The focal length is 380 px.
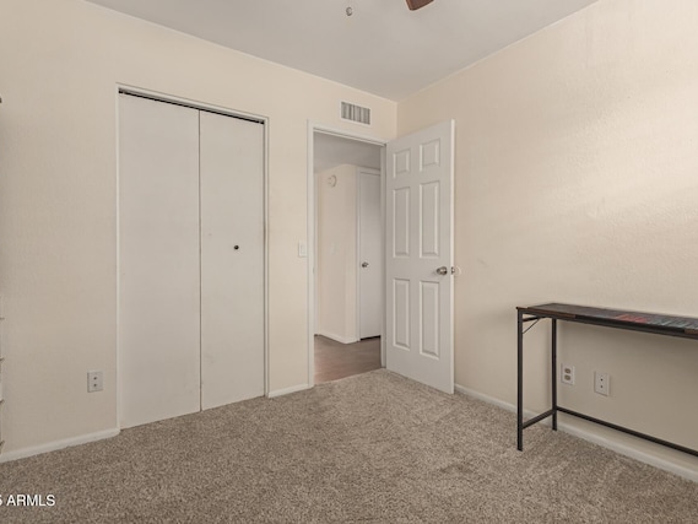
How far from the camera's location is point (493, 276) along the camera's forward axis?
2607mm

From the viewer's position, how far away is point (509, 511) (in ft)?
5.02

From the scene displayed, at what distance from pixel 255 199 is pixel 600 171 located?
2.19 meters

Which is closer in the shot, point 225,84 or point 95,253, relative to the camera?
point 95,253

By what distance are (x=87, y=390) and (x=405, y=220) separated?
2.45 metres

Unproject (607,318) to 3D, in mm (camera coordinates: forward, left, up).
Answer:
(1678, -1178, -256)

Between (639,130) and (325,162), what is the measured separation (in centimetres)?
343

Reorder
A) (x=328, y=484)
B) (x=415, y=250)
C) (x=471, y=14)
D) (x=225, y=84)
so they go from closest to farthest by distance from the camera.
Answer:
(x=328, y=484) → (x=471, y=14) → (x=225, y=84) → (x=415, y=250)

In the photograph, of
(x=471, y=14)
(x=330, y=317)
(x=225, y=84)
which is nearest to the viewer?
(x=471, y=14)

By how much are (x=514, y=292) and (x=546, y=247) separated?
0.37 m

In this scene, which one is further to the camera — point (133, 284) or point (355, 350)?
point (355, 350)

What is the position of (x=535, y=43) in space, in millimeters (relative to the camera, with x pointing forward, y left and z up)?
(2326, -1171, 1368)

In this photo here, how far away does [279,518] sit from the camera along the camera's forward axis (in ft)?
4.99

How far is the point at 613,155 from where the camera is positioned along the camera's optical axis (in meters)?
1.97

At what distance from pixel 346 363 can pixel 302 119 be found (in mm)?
2303

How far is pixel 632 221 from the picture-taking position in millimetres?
1904

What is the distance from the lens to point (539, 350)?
234 cm

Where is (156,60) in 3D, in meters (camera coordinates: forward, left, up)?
(2.36, 1.18, 1.24)

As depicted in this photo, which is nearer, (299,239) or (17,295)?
(17,295)

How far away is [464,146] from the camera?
278cm

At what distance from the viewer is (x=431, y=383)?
9.77 feet

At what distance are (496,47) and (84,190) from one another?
106 inches

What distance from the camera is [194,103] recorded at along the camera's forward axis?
250 cm
